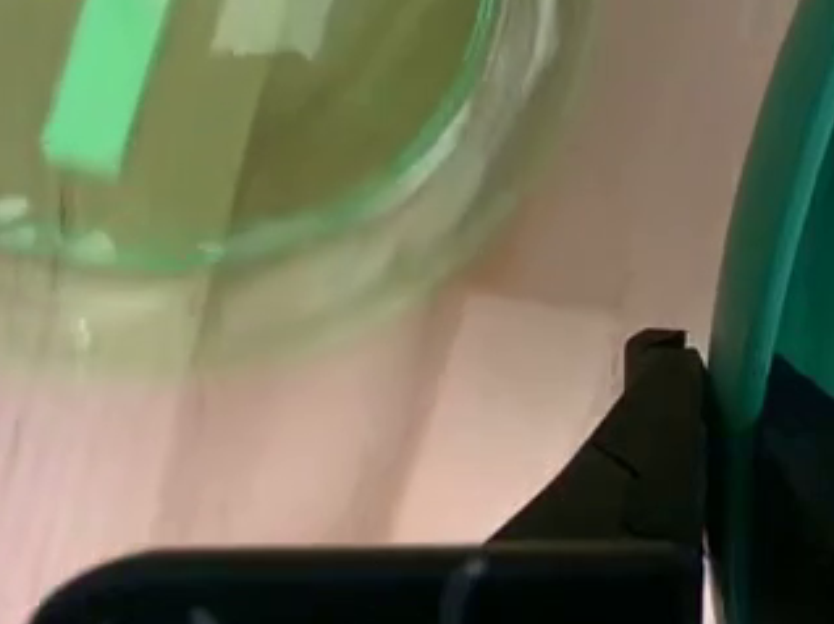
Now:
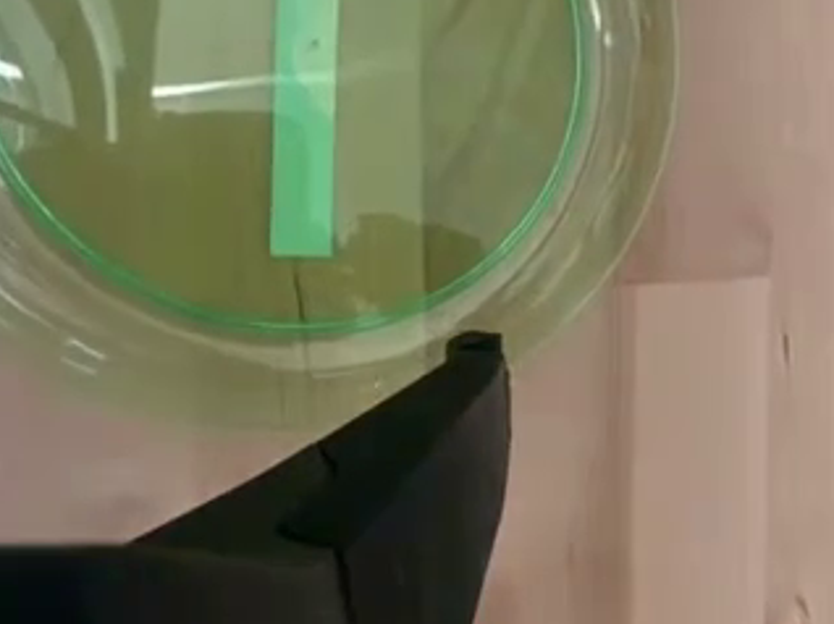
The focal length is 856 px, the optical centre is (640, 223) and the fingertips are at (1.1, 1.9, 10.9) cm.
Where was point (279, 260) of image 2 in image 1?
[49, 161]
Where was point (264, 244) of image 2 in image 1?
[36, 127]
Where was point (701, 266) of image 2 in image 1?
[545, 290]
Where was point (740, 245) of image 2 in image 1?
[596, 276]
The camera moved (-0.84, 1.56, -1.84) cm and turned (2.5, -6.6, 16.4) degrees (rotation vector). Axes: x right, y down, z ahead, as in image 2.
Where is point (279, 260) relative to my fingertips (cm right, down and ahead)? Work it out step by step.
Same point in image 1: (49, 161)
Lens distortion: small
Corrected for the turn = (49, 161) rotated by (-2.5, 6.6, -16.4) degrees = (194, 346)
Parallax in y = 346 - 260 = 86 px
Pixels from centre = 346 - 223 = 123 px
Depth = (focal length * move down - pixels from centre * move ahead) / parallax = (856 * 1.56 - 123 * (-1.84)) / 86 = (1335.36 - (-226.32)) / 86 = 1561.68 / 86 = 18.2 cm
Right of the camera = (x - centre x) * depth / focal length = (279 - 640) * 18.2 / 856 = -7.7 cm
Down from the camera = (y - centre y) * depth / focal length = (260 - 223) * 18.2 / 856 = 0.8 cm
From the fingertips = (right, down, depth) - fingertips = (-7.7, 0.8, 18.2) - (1.1, 1.9, 10.9) = (-8.8, -1.1, 7.3) cm
Between the fingers? no
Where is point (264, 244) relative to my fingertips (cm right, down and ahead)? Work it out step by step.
Same point in image 1: (36, 127)
Lens distortion: small
Corrected for the turn = (36, 127) rotated by (-2.5, 6.6, -16.4) degrees = (175, 318)
Parallax in x = 175 - 264 = -89 px
Pixels from centre = 175 - 640 = -465 px
Depth = (focal length * move right - pixels from centre * move ahead) / parallax = (856 * (-0.84) - (-465) * (-1.84)) / (-89) = (-719.04 - 855.6) / (-89) = -1574.64 / (-89) = 17.7 cm
Right of the camera = (x - centre x) * depth / focal length = (264 - 640) * 17.7 / 856 = -7.8 cm
Down from the camera = (y - centre y) * depth / focal length = (244 - 223) * 17.7 / 856 = 0.4 cm
From the fingertips = (right, down, depth) - fingertips = (-7.8, 0.4, 17.7) - (1.1, 1.9, 10.9) = (-8.9, -1.5, 6.8) cm
Between the fingers? no
